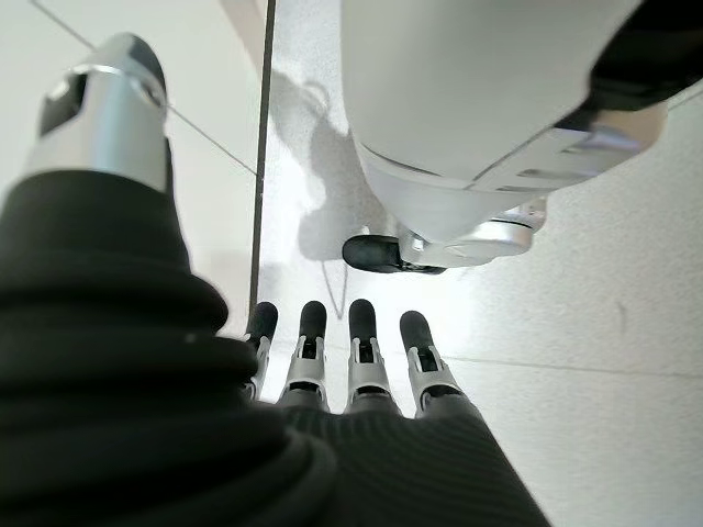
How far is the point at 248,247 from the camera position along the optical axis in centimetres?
53.9

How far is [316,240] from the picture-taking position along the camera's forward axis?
61.9 cm

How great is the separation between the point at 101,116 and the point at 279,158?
590 millimetres

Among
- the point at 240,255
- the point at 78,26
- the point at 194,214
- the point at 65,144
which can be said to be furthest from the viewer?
the point at 240,255

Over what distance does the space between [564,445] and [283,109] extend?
29.03 inches

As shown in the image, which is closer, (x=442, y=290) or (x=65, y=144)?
(x=65, y=144)

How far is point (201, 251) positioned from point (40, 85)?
217mm

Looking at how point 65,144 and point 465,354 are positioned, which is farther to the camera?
point 465,354

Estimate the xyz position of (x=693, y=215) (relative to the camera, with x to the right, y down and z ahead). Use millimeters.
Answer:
(597, -46, 576)

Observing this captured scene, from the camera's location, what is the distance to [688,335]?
0.56 meters

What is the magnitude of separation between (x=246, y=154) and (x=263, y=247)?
0.17 m

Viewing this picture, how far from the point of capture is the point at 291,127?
64.1 cm

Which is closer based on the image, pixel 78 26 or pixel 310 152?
pixel 78 26

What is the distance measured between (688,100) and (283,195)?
2.314ft

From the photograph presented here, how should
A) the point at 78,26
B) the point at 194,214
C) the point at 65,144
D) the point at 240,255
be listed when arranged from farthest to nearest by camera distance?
the point at 240,255
the point at 194,214
the point at 78,26
the point at 65,144

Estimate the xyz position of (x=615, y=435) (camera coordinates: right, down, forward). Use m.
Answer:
(0.456, 0.303, 0.561)

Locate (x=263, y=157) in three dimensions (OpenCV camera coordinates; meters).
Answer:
(-0.117, -0.157, 0.628)

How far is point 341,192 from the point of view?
24.61 inches

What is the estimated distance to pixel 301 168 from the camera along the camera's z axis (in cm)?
63.3

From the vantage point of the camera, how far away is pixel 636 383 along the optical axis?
22.19 inches

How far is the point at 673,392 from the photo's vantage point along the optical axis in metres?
0.56

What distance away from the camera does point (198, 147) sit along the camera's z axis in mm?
396

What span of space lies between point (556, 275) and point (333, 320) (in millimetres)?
381
